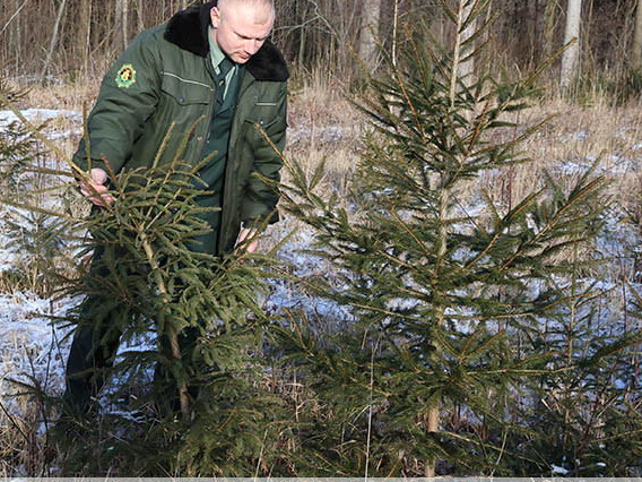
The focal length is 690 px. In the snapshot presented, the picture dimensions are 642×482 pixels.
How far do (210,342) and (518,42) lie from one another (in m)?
16.3

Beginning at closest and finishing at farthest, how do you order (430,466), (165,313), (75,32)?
(165,313) → (430,466) → (75,32)

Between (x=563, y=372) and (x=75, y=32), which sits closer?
(x=563, y=372)

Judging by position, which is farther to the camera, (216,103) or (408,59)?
(216,103)

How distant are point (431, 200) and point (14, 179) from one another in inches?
178

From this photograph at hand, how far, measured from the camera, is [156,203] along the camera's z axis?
2091 millimetres

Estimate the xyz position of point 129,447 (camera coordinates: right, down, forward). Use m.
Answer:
(-0.61, 0.66, 2.25)

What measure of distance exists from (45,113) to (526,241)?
26.7 ft

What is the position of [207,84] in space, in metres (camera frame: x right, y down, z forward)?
(-0.49, -0.67, 3.02)

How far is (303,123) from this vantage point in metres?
9.52

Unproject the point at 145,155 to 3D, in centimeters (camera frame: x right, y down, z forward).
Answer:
(-76, -37, 309)

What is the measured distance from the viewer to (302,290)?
4710 millimetres

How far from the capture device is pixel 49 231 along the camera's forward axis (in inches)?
80.1

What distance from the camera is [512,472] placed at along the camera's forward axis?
2804mm

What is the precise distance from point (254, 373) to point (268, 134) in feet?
4.35

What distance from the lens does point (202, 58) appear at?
299cm

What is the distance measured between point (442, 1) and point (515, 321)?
3.69 feet

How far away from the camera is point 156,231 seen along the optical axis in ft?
7.00

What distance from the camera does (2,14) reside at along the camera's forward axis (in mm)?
12118

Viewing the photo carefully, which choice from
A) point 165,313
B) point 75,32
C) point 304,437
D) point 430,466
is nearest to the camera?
point 165,313

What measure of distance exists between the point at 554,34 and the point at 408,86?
19768mm

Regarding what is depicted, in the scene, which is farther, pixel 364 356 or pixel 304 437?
pixel 304 437

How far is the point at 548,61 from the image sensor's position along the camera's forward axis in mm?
1955
